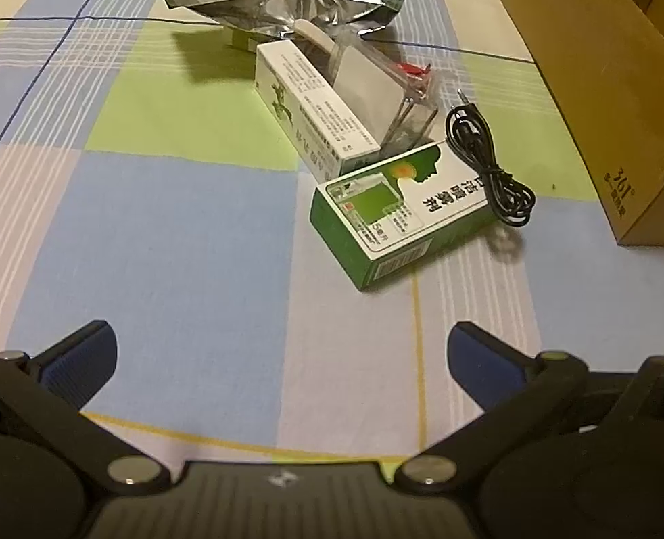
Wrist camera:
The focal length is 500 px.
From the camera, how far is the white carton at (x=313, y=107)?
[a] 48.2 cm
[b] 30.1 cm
[b] 30.1 cm
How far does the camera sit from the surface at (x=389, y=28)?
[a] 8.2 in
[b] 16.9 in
[b] 16.9 in
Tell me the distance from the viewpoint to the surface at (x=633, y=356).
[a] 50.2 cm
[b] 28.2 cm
[b] 28.2 cm
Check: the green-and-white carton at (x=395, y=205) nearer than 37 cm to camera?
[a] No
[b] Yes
[b] Yes
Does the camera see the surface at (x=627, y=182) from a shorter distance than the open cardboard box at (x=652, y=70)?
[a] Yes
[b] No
[b] No
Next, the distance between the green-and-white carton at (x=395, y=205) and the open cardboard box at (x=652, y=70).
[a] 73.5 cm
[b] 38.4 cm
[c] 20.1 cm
[c] 20.1 cm
